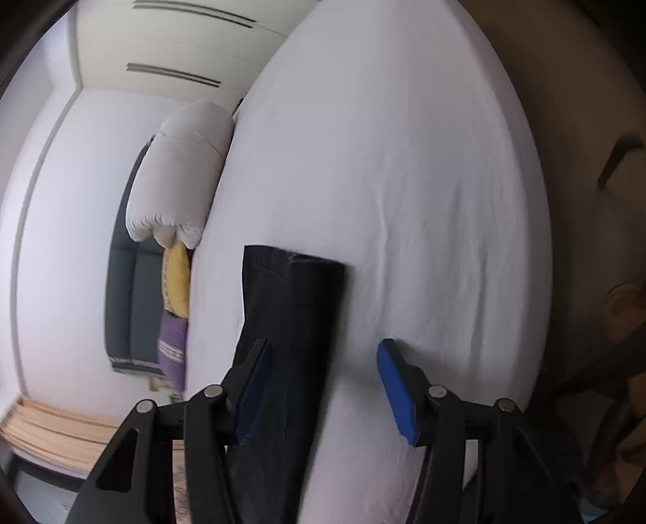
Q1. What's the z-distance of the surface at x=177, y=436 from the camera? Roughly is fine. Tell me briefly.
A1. 6 cm.

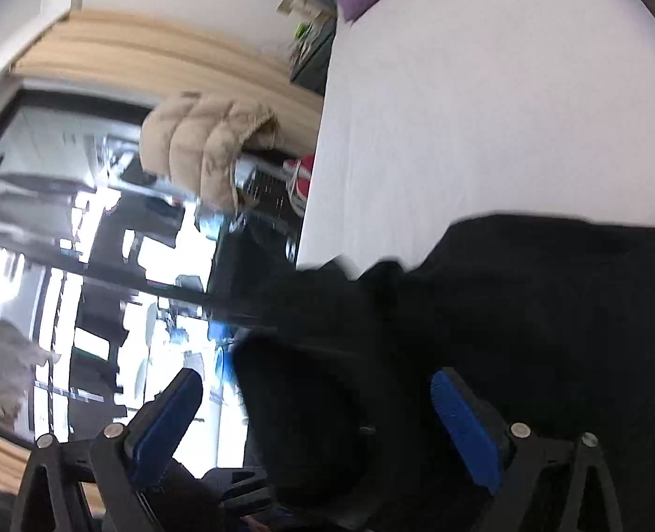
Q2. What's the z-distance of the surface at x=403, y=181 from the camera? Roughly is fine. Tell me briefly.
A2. 31 cm.

